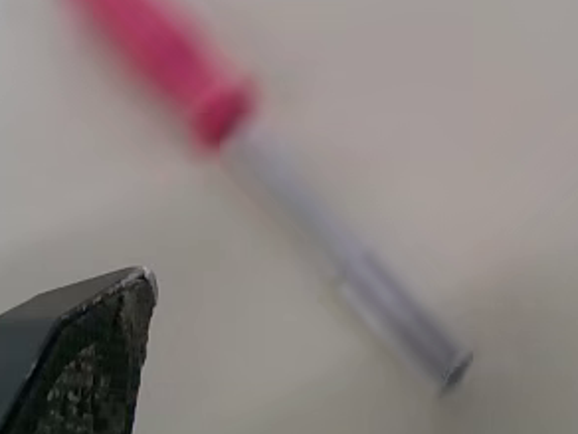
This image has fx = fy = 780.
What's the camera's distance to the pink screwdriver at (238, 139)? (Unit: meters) 0.179m
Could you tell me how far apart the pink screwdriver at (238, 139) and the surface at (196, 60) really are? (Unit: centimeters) 2.3cm
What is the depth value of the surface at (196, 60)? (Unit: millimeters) 187mm
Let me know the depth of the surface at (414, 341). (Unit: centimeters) 14.4cm
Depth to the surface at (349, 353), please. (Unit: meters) 0.144m
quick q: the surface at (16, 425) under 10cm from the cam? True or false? true
